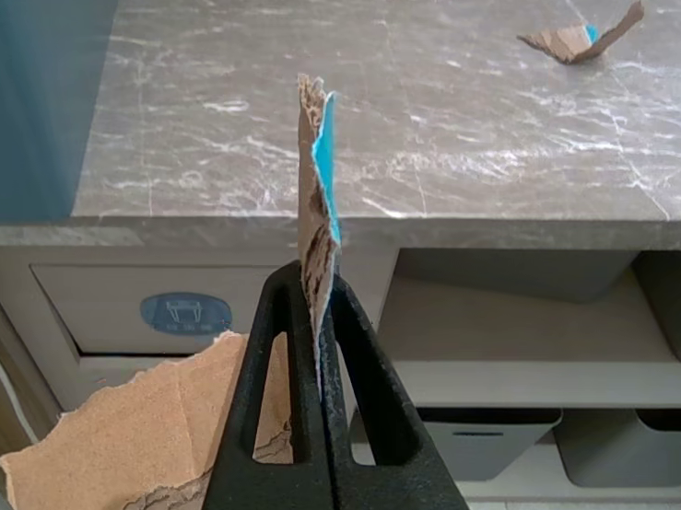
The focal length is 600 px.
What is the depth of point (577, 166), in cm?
51.0
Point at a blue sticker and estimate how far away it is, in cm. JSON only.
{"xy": [185, 314], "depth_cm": 66.6}
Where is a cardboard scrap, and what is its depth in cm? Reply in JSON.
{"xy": [570, 42], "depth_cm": 61.8}
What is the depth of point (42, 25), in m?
0.384
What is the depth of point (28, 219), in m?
0.468
